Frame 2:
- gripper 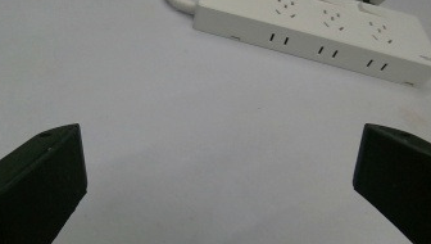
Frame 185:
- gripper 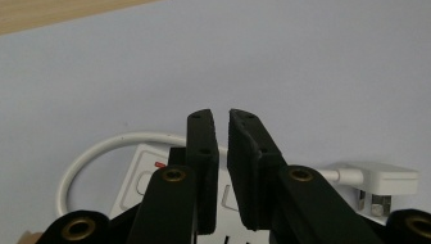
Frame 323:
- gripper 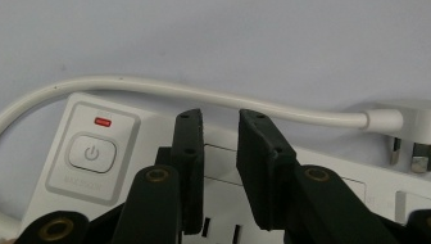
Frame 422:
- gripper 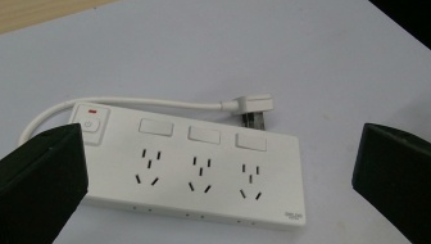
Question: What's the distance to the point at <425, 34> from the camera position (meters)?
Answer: 0.556 m

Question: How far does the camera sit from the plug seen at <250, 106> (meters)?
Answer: 0.268 m

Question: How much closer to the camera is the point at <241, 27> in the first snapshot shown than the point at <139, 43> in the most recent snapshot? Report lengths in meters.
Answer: 0.079 m

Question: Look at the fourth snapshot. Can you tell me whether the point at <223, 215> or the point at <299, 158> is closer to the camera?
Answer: the point at <223, 215>

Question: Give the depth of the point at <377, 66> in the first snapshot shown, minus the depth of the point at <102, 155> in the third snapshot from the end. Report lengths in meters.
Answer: 0.051 m

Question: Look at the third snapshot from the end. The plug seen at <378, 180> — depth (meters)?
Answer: 0.183 m

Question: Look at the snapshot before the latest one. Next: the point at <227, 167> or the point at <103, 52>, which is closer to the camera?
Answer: the point at <227, 167>

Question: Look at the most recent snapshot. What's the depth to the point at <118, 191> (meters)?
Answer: 0.213 m

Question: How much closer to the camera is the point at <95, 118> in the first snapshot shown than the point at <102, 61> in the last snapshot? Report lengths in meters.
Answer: 0.127 m

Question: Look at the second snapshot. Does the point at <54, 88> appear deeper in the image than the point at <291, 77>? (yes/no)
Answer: no

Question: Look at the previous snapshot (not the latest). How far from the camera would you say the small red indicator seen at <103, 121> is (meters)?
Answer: 0.114 m

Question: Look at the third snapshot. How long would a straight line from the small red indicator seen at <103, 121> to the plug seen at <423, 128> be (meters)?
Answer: 0.140 m

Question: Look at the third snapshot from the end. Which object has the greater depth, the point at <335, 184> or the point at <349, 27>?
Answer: the point at <349, 27>

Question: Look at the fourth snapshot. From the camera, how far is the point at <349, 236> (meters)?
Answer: 0.253 m

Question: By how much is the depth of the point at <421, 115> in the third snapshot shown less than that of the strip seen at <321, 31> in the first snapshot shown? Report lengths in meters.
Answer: 0.114 m

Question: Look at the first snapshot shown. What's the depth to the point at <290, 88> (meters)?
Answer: 0.226 m

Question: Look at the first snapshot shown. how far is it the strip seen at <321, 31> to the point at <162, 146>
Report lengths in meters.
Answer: 0.168 m

